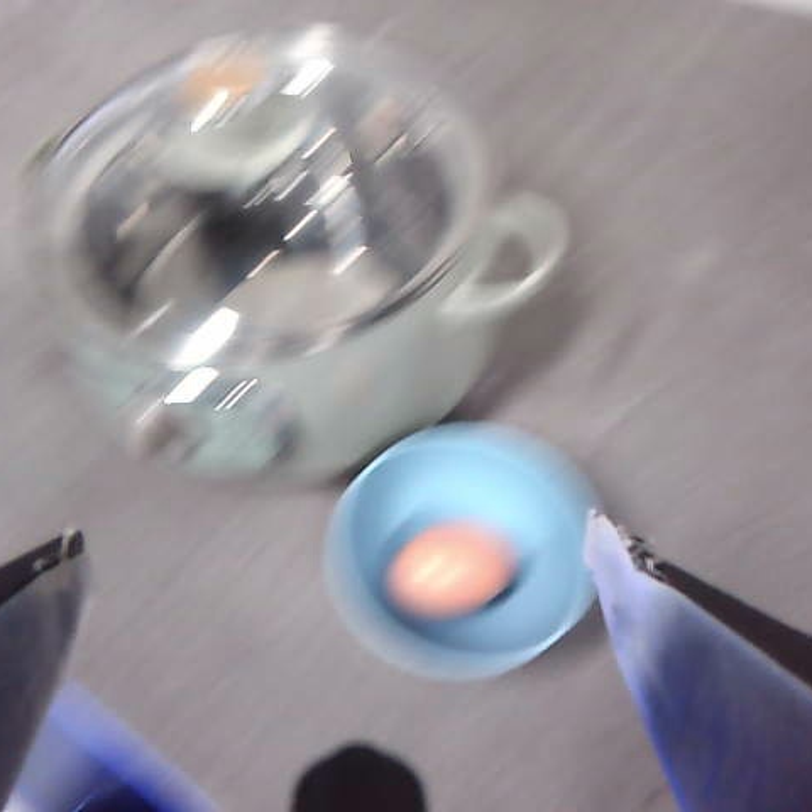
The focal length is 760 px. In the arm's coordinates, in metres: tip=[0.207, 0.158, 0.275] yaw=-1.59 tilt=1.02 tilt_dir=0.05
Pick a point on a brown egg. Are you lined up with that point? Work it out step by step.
Brown egg: pixel (450, 569)
Going straight down, the gripper lands: below the picture
Offset right in the picture ~ 0.030 m
Offset up in the picture ~ 0.097 m
Picture right, in the arm's axes = (cos(yaw), sin(yaw)) = (cos(-1.59), sin(-1.59)) = (-0.019, -1.000)
Picture up, in the arm's axes = (-sin(yaw), cos(yaw)) = (1.000, -0.019)
Move = offset right * picture right + offset up * picture up = 0.030 * (-0.019, -1.000) + 0.097 * (1.000, -0.019) = (0.096, -0.032) m
Target = tip + move = (0.207, 0.158) + (0.096, -0.032) = (0.303, 0.126) m
Distance to move = sqrt(0.096**2 + (-0.032)**2) = 0.101 m
Lined up (within 0.02 m)? 0.101 >= 0.02, so no
